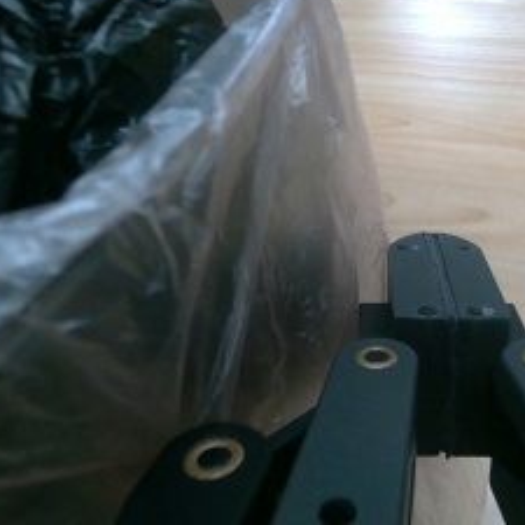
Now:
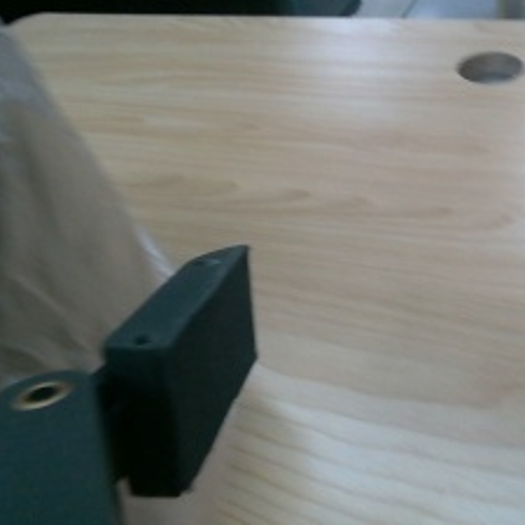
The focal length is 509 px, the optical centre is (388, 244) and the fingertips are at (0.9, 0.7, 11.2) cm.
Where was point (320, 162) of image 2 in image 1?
[497, 171]
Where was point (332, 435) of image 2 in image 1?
out of view
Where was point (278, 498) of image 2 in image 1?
out of view
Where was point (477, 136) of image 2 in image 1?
out of view
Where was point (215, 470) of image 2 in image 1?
out of view
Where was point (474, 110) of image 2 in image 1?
out of view
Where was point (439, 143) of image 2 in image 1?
out of view
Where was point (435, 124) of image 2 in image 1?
out of view
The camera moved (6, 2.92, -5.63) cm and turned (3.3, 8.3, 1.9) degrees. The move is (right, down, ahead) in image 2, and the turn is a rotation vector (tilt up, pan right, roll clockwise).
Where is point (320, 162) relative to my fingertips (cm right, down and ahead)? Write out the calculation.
Match in image 1: (497, 171)
Lens distortion: small
Without the rotation = (497, 171) rotated by (-3.3, -8.3, -1.9) degrees = (419, 200)
Parallax in x = 419 - 320 = 99 px
Pixels from centre = 419 - 388 = 31 px
Depth = (focal length · move right - pixels from centre · move ahead) / parallax = (509 · 6 - 31 · (-5.63)) / 99 = (3054 - (-174.53)) / 99 = 3228.53 / 99 = 32.6 cm
Right of the camera = (x - centre x) · depth / focal length = (320 - 388) · 32.6 / 509 = -4.4 cm
Down from the camera = (y - centre y) · depth / focal length = (162 - 244) · 32.6 / 509 = -5.3 cm
Offset = (right, down, depth) - fingertips = (-4.4, -5.3, 32.6) - (0.9, 0.7, 11.2) = (-5.3, -6.0, 21.4) cm
Between the fingers? no
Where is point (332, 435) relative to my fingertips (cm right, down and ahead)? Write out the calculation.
Match in image 1: out of view, so can't triangulate
Estimated depth ≈ 19.9 cm
Right of the camera = (x - centre x) · depth / focal length = (332 - 388) · 19.9 / 509 = -2.2 cm
Down from the camera = (y - centre y) · depth / focal length = (435 - 244) · 19.9 / 509 = 7.5 cm
Offset = (right, down, depth) - fingertips = (-2.2, 7.5, 19.9) - (0.9, 0.7, 11.2) = (-3.1, 6.8, 8.7) cm
Between the fingers? no
